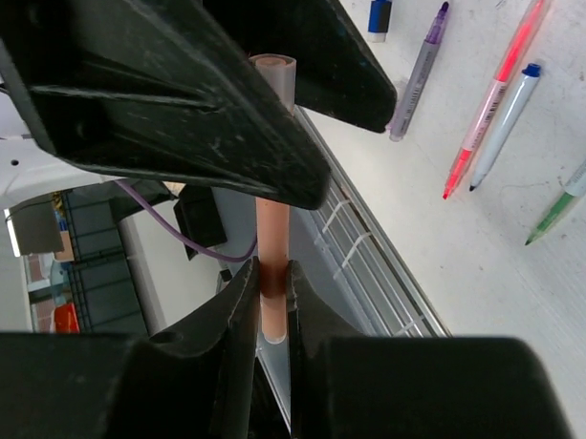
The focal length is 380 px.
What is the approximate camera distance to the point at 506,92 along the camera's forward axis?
0.760ft

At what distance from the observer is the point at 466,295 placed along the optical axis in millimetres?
299

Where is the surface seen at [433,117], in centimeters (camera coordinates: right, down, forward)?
(10.7, -7.8, 28.7)

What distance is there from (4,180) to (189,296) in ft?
6.93

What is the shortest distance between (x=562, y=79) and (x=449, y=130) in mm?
79

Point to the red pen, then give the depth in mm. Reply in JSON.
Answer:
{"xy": [491, 104], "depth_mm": 235}

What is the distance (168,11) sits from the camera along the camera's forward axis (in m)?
0.08

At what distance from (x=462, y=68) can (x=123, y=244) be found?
8.308 ft

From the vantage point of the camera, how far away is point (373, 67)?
0.12 metres

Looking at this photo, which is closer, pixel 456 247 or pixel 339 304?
pixel 456 247

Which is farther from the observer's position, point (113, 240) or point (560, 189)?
point (113, 240)

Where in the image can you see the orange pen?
(271, 204)

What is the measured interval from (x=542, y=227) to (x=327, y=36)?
7.47 inches

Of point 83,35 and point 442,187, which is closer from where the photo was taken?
point 83,35

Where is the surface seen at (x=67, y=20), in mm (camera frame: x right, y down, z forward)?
(-57, -51, 94)

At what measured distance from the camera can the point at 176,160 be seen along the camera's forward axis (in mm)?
107

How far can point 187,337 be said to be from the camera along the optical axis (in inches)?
2.85

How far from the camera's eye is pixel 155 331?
2.23 m

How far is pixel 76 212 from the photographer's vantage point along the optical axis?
8.152 feet
